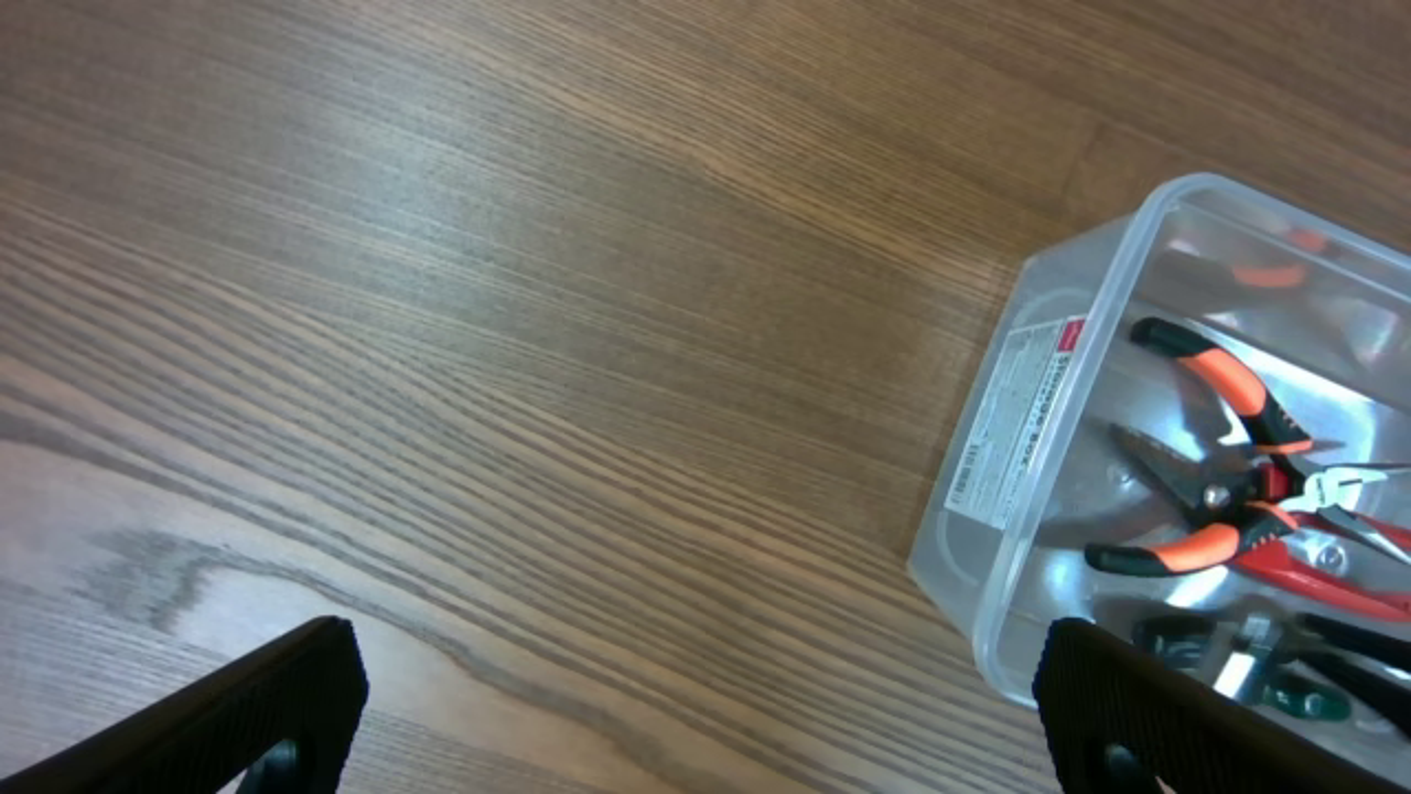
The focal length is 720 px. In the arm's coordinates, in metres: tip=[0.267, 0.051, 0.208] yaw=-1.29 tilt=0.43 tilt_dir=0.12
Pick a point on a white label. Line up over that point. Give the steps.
White label: at (1037, 353)
Going straight down, the gripper lands at: (666, 460)
Error right in the picture: about 0.133 m
Error up in the picture: about 0.047 m
Picture right, in the arm's axes = (cos(yaw), sin(yaw)) = (cos(-1.29), sin(-1.29)) = (0.277, -0.961)
Picture up, in the arm's axes = (-sin(yaw), cos(yaw)) = (0.961, 0.277)
Move = error right * picture right + error up * picture up = 0.133 * (0.277, -0.961) + 0.047 * (0.961, 0.277) = (0.082, -0.115) m
New position = tip + move = (0.267, 0.051) + (0.082, -0.115) = (0.349, -0.064) m
Length of the move = sqrt(0.082^2 + (-0.115)^2) = 0.141 m
Lined up to begin with (within 0.02 m)? 0.141 >= 0.02, so no
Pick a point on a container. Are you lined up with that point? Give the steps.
Container: at (1295, 301)
Going straight down, the gripper lands at: (666, 460)
Error right in the picture: about 0.299 m
Error up in the picture: about 0.076 m
Picture right, in the arm's axes = (cos(yaw), sin(yaw)) = (cos(-1.29), sin(-1.29)) = (0.277, -0.961)
Picture up, in the arm's axes = (-sin(yaw), cos(yaw)) = (0.961, 0.277)
Move = error right * picture right + error up * picture up = 0.299 * (0.277, -0.961) + 0.076 * (0.961, 0.277) = (0.156, -0.266) m
New position = tip + move = (0.267, 0.051) + (0.156, -0.266) = (0.423, -0.215) m
Length of the move = sqrt(0.156^2 + (-0.266)^2) = 0.308 m
Lined up (within 0.02 m)? 0.308 >= 0.02, so no
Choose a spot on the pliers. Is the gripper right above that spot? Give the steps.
Pliers: at (1251, 497)
Going straight down, the gripper lands at: (666, 460)
Error right in the picture: about 0.268 m
Error up in the picture: about -0.016 m
Picture right, in the arm's axes = (cos(yaw), sin(yaw)) = (cos(-1.29), sin(-1.29)) = (0.277, -0.961)
Picture up, in the arm's axes = (-sin(yaw), cos(yaw)) = (0.961, 0.277)
Move = error right * picture right + error up * picture up = 0.268 * (0.277, -0.961) + (-0.016) * (0.961, 0.277) = (0.059, -0.262) m
New position = tip + move = (0.267, 0.051) + (0.059, -0.262) = (0.326, -0.211) m
Length of the move = sqrt(0.059^2 + (-0.262)^2) = 0.269 m
Lined up (within 0.02 m)? 0.269 >= 0.02, so no
